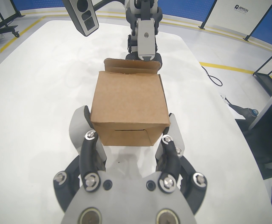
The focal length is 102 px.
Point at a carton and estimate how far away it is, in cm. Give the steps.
Location: (129, 101)
Edge pixels: (91, 107), (167, 111)
Size in the image = sqrt((167 - 91)^2 + (111 - 107)^2) = 76 px
True size: about 7.7 cm
Distance = focal length * true size / size in the image = 102 * 7.7 / 76 = 10.3 cm
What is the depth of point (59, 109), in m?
0.185
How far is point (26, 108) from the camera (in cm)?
17.7
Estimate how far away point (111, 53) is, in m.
0.304
